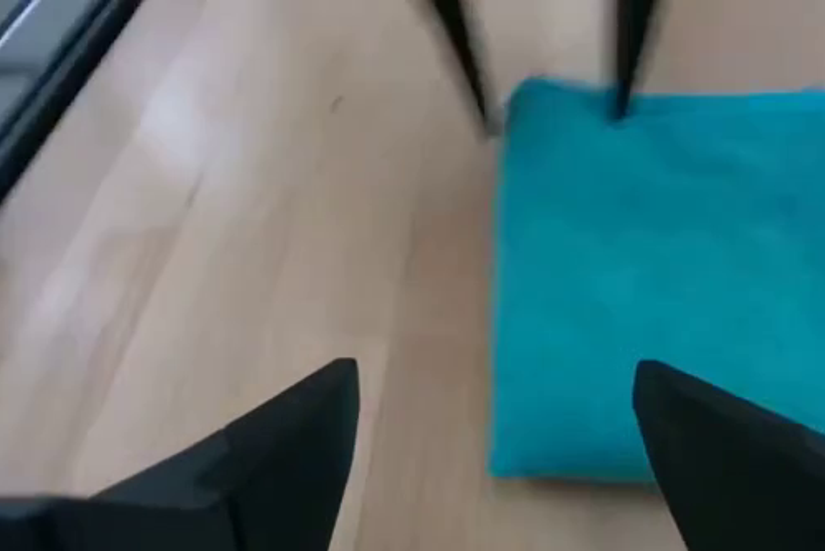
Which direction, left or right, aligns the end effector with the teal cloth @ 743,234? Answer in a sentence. The teal cloth @ 743,234 lies to the gripper's right.
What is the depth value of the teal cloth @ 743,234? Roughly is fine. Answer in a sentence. In camera coordinates, the teal cloth @ 743,234 has a depth of 18 cm.
